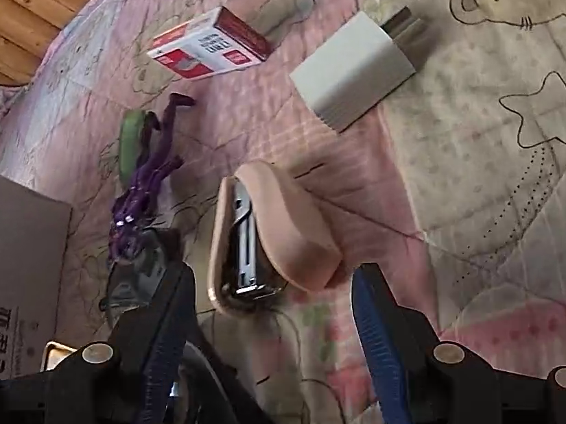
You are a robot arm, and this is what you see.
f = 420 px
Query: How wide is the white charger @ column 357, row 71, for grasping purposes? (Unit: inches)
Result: 1.3 inches.
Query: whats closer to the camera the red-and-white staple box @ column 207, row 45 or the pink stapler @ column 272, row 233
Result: The pink stapler.
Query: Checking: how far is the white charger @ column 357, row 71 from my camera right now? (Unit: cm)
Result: 15.3 centimetres.
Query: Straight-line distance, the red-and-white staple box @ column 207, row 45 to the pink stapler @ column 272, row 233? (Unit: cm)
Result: 12.3 centimetres.
